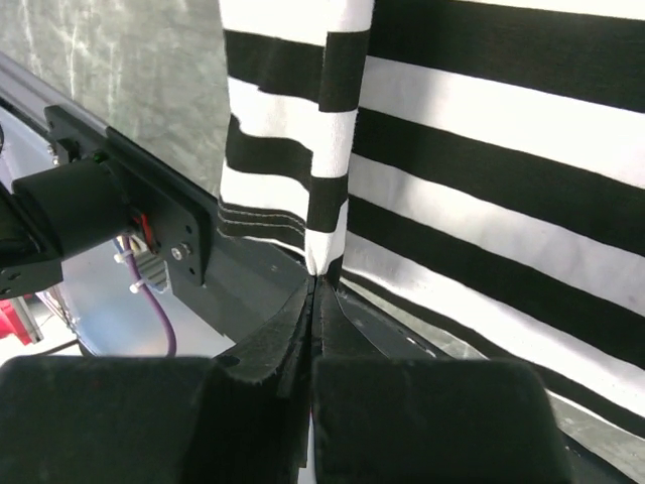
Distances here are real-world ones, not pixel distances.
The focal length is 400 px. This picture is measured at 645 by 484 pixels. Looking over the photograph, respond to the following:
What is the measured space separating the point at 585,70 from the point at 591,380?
0.108 meters

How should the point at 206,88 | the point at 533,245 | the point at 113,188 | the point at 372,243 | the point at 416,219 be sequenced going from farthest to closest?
the point at 113,188 > the point at 206,88 > the point at 372,243 > the point at 416,219 > the point at 533,245

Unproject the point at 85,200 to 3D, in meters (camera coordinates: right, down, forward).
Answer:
(-0.169, -0.028, 0.270)

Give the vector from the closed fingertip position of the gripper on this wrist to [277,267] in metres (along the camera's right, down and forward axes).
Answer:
(-0.026, -0.002, 0.087)

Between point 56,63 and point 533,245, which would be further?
point 56,63

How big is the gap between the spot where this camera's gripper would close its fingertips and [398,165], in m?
0.057

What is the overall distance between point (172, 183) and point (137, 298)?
8.71 inches

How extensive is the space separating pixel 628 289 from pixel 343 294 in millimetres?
125

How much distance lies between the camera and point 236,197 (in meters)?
0.206

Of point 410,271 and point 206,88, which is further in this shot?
point 206,88

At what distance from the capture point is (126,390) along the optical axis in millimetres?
32

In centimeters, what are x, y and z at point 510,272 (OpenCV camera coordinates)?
(6.6, 1.2, 14.5)

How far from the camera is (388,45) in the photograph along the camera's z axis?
0.135 meters

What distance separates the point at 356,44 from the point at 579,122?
6.8 centimetres

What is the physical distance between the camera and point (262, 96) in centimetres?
17.1

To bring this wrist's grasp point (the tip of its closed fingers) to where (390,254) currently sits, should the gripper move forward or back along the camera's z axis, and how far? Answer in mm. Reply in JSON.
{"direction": "forward", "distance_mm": 27}

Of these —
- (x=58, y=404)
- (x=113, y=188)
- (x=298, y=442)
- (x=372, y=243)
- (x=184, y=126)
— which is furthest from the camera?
(x=113, y=188)

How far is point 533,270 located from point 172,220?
0.226 m

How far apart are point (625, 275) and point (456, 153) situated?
2.56 inches

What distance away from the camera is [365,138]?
158mm

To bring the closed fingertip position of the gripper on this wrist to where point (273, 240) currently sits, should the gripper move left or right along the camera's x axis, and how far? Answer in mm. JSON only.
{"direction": "left", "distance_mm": 25}

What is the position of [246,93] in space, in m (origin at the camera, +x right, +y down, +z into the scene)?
(-0.037, -0.065, 0.175)

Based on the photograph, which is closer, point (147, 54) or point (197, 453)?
point (197, 453)

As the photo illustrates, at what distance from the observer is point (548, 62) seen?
0.109 metres

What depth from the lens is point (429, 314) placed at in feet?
0.586

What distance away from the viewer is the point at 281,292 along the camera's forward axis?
245 millimetres

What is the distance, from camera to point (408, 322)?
19.1 cm
